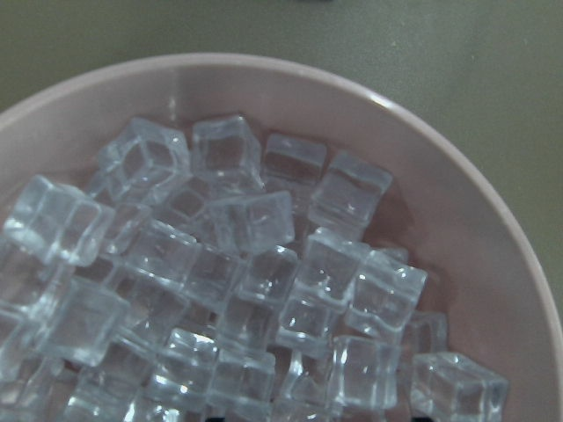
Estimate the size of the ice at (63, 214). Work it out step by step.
Actual size ≈ 2.5 cm
Opposite edges: (39, 258), (78, 190)
Size in pixels = √((78 − 39)² + (258 − 190)²) = 78 px
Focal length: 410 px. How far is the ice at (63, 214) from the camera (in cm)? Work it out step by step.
Distance from the camera = focal length × actual size / size in pixels = 410 × 2.5 / 78 = 13.1 cm
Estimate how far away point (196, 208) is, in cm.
14.7
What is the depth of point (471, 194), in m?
0.123
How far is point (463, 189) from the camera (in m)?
0.124
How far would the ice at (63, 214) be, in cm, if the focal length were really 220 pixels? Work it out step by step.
Distance from the camera = focal length × actual size / size in pixels = 220 × 2.5 / 78 = 7.1 cm
